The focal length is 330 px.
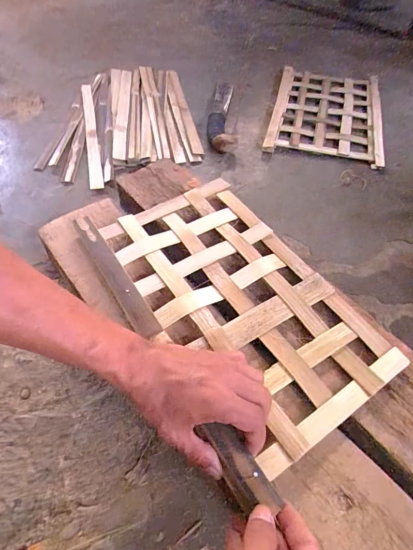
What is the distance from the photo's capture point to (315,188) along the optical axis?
0.578 meters

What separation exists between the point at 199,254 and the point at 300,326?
0.493 feet

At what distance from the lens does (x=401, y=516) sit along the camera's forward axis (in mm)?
268

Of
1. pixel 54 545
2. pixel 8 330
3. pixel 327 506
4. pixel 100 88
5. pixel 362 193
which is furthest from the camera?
pixel 100 88

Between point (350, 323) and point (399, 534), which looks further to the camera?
point (350, 323)

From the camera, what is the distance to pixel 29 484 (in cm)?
32.7

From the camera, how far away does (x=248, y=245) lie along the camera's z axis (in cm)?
43.1

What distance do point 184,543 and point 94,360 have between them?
19.2 cm

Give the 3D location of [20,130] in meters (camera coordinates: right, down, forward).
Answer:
(-0.428, -0.333, 0.762)

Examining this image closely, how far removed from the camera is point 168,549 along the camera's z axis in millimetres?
297

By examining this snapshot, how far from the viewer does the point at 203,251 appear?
1.383ft

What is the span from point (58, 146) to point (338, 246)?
1.959 ft

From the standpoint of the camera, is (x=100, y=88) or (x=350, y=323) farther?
(x=100, y=88)

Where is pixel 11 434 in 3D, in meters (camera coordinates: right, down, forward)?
(-0.208, 0.171, 0.355)

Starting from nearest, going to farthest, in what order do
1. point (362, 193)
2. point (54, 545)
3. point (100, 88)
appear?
point (54, 545) → point (362, 193) → point (100, 88)

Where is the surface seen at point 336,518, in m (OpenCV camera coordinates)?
(0.105, 0.196, 0.267)

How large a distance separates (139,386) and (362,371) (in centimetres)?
22.3

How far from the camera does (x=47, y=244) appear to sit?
1.464ft

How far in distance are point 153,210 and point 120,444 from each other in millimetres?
293

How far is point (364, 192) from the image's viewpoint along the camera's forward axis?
56.6 cm

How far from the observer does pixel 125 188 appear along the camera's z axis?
530 millimetres

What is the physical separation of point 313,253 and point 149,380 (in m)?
0.329

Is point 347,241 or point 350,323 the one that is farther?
point 347,241
